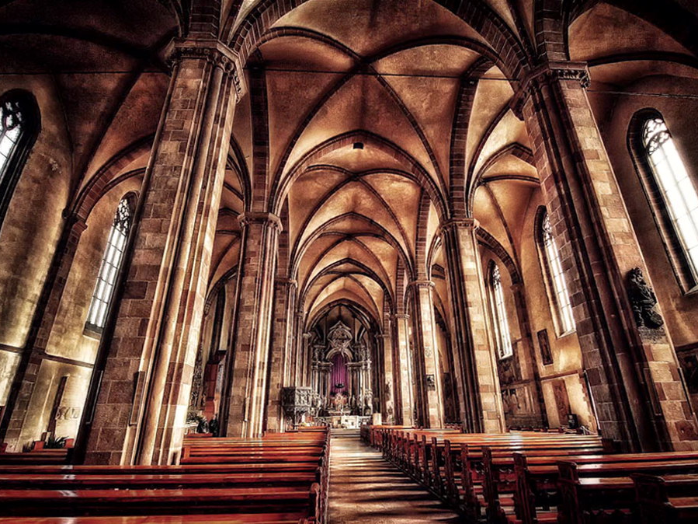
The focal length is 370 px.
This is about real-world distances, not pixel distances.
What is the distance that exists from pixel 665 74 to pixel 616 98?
135cm

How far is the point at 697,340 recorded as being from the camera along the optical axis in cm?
872

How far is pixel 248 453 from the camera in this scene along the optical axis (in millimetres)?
4372

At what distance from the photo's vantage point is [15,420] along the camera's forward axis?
389 inches

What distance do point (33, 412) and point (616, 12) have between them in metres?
18.7

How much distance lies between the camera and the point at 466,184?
12.1m

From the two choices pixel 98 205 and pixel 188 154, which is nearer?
pixel 188 154

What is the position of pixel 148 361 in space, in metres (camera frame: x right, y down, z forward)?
(-2.44, 1.21, 4.41)

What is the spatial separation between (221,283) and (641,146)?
20.5m

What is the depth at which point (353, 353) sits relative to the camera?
122 ft

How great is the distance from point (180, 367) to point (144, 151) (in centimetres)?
1009

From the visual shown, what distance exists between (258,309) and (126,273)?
19.3 feet

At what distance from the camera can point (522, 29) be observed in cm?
728

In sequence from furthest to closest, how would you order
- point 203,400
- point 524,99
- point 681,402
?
1. point 203,400
2. point 524,99
3. point 681,402

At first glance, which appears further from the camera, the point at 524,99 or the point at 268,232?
the point at 268,232

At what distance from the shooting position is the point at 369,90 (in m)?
11.9

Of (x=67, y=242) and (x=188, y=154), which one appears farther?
(x=67, y=242)

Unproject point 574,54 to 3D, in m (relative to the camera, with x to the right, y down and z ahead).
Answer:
(5.82, -5.33, 9.55)

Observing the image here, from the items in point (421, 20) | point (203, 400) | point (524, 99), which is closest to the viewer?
point (524, 99)

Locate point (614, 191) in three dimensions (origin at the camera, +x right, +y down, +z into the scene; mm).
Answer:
(4061, -1074, 5678)

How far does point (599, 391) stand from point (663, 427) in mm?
743

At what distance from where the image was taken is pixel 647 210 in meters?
10.1

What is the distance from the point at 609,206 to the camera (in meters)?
5.59
